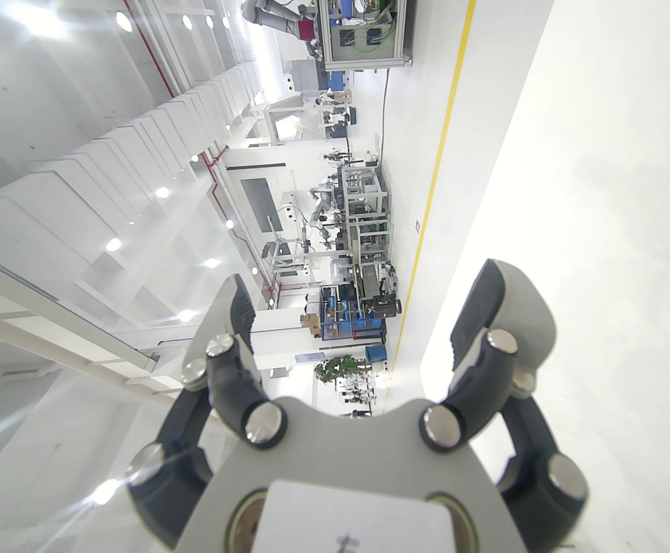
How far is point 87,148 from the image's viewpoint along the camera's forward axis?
108.78 inches

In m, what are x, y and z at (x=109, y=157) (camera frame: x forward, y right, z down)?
(2.964, -3.120, -1.277)

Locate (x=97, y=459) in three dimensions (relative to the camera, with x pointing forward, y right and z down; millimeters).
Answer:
(3957, -4426, 3436)

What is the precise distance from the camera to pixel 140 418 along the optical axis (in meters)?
4.647

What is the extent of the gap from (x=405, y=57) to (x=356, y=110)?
3873 mm

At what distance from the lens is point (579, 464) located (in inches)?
9.32

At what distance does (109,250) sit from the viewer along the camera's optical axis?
352.1 cm

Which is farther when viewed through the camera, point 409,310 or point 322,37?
point 409,310

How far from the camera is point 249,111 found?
621.9cm

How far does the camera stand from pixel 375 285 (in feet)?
15.836

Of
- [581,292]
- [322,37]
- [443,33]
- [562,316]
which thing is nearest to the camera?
[581,292]

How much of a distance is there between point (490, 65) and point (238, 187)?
21.298ft

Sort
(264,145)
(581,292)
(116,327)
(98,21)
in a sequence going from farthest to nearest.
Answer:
1. (264,145)
2. (116,327)
3. (98,21)
4. (581,292)

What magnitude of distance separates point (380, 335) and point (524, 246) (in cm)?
610.5

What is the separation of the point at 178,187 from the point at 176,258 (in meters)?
1.476

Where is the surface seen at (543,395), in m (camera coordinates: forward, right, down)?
(0.281, 0.226, 0.164)

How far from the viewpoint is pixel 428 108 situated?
7.288ft

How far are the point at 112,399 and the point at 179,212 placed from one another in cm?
364.8

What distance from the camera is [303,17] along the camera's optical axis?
2484mm

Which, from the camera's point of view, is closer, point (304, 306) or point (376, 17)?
point (376, 17)

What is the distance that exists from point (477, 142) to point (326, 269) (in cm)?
486.4

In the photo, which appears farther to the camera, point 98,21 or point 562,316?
point 98,21

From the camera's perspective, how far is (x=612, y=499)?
0.674 ft
